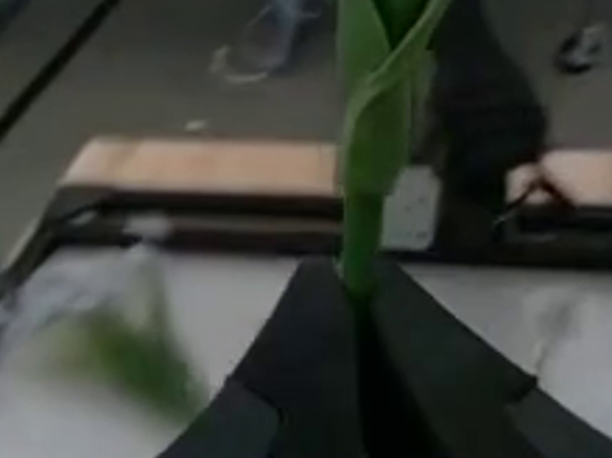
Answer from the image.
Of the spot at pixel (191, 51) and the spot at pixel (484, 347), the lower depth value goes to the spot at pixel (484, 347).
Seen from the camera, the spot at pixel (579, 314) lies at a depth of 27.4 inches.
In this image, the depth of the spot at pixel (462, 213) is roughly 30.1 inches.
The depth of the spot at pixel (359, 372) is 3.3 inches.
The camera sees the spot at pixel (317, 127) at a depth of 104.4 inches.
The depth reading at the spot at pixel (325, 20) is 128.8 inches.
